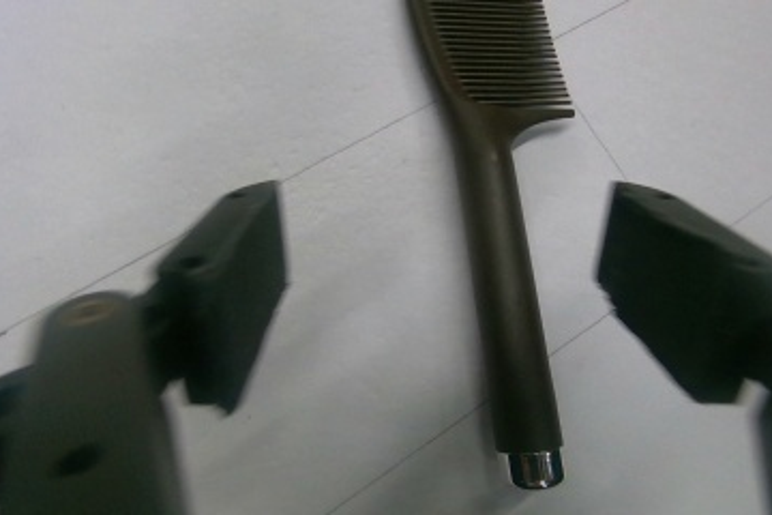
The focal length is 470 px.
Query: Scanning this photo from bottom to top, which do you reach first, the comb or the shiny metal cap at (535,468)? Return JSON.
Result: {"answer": "the shiny metal cap"}
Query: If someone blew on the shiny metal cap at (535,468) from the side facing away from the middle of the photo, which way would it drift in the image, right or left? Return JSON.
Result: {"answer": "left"}
